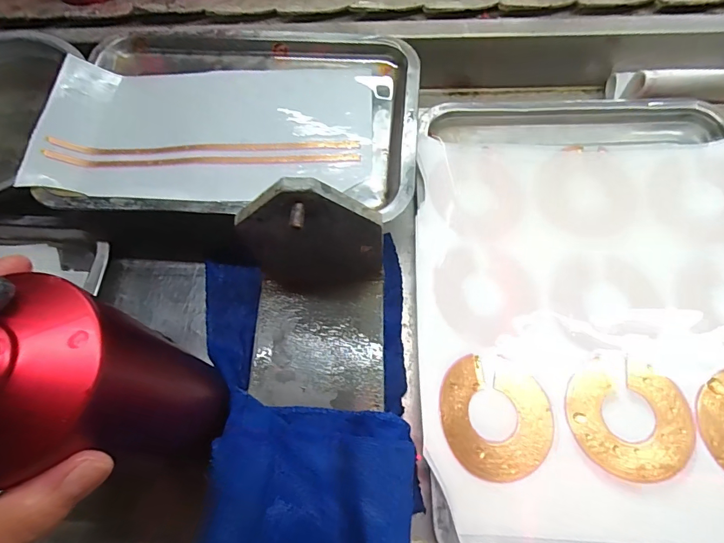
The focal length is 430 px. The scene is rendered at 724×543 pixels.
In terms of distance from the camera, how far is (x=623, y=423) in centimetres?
30.4

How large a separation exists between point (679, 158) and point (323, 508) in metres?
0.41

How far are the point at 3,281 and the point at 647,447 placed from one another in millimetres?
377

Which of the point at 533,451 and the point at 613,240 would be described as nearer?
the point at 533,451

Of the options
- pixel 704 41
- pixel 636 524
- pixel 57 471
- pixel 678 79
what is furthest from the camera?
pixel 704 41

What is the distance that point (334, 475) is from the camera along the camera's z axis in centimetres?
26.7

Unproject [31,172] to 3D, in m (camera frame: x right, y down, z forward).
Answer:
(-0.265, -0.079, 0.334)

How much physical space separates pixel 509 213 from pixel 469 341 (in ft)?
0.40

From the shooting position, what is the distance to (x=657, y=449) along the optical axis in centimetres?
29.6

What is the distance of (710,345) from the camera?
0.32 metres

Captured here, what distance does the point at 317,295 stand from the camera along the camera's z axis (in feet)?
1.13

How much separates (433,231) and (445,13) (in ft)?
0.81

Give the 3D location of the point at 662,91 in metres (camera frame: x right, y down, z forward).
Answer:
(0.278, -0.167, 0.402)

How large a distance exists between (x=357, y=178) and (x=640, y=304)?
243 mm

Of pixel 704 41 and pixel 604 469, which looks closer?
pixel 604 469

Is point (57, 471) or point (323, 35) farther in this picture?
point (323, 35)

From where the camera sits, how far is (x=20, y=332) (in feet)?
0.51

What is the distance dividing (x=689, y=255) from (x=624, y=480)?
0.19 meters

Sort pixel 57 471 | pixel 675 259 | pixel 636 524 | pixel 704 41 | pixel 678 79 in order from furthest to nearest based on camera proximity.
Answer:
pixel 704 41 > pixel 678 79 > pixel 675 259 > pixel 636 524 > pixel 57 471

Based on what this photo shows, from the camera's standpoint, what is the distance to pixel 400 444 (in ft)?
0.89

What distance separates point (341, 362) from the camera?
1.043ft

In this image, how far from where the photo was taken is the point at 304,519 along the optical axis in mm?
264

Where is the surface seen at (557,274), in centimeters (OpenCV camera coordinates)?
(15.8, 0.2, 35.0)
